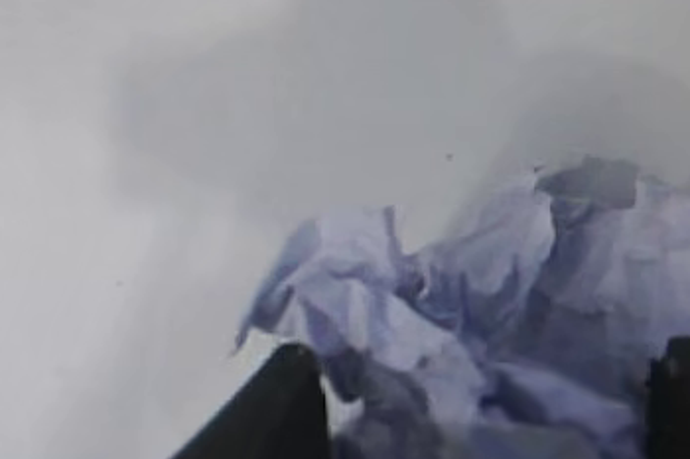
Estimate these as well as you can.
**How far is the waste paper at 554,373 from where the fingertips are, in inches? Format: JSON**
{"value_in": 0.5}

